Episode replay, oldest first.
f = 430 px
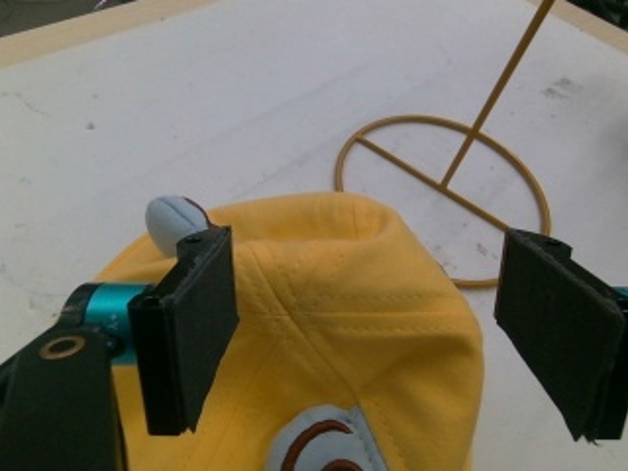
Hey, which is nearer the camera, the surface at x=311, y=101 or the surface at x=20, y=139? the surface at x=20, y=139
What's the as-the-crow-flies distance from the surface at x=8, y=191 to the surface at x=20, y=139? around 0.045 m
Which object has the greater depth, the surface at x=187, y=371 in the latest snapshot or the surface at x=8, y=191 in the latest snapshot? the surface at x=8, y=191 in the latest snapshot
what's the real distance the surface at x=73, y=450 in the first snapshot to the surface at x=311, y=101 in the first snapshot around 0.330 m
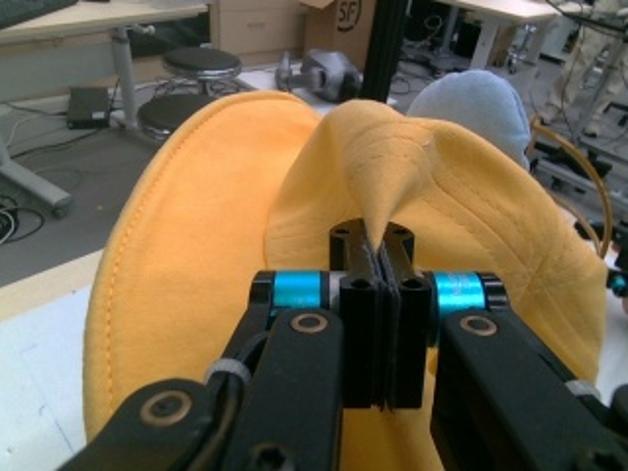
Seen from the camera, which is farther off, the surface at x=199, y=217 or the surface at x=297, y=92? the surface at x=297, y=92
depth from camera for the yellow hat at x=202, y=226 around 0.163 m
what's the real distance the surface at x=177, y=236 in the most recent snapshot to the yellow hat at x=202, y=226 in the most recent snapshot around 0.012 m
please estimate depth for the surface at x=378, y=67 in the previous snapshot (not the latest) around 0.391 m
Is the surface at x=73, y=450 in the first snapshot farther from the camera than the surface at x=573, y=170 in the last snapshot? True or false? false
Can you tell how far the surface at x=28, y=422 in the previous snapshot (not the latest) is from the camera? around 0.050 m
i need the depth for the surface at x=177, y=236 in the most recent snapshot around 0.154 m
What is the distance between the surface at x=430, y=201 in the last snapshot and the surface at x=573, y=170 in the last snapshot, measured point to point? around 2.556 m
